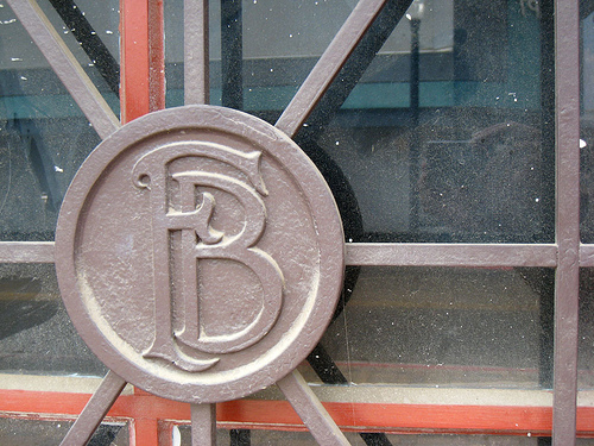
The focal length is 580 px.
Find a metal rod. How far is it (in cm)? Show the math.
Pixel: (450, 255)
Opposite edges: (346, 255), (555, 255)
Apparent size = 555 − 346 = 209 px
Physical size ≈ 14.3 cm
Distance from the camera = focal length × physical size / apparent size = 580 × 14.3 / 209 = 39.7 cm
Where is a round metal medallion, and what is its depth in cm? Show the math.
Pixel: (198, 253)
Opposite edges: (160, 113), (239, 396)
Apparent size = √((239 − 160)² + (396 − 113)²) = 294 px
Physical size ≈ 20.1 cm
Distance from the camera = focal length × physical size / apparent size = 580 × 20.1 / 294 = 39.7 cm
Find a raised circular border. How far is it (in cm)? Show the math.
Pixel: (318, 215)
Opposite edges: (131, 123), (280, 377)
Apparent size = √((280 − 131)² + (377 − 123)²) = 294 px
Physical size ≈ 20.0 cm
Distance from the camera = focal length × physical size / apparent size = 580 × 20.0 / 294 = 39.5 cm
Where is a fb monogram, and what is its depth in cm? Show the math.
Pixel: (203, 246)
Opposite edges: (198, 142), (208, 368)
Apparent size = √((208 − 198)² + (368 − 142)²) = 226 px
Physical size ≈ 15.3 cm
Distance from the camera = focal length × physical size / apparent size = 580 × 15.3 / 226 = 39.3 cm
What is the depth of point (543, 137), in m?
0.439
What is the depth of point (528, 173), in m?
0.441
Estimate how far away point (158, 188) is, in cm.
39.2
